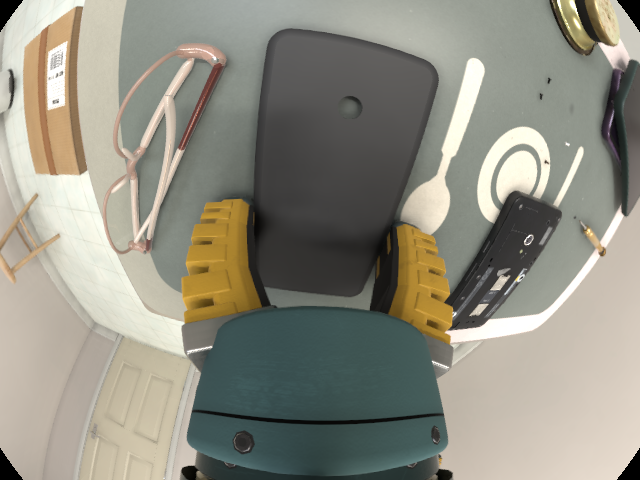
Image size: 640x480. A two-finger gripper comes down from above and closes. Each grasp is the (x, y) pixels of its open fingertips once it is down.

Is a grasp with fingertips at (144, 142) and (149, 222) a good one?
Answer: No

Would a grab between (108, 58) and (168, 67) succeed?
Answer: No

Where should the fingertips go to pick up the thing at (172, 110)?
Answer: [[127, 136], [194, 156]]

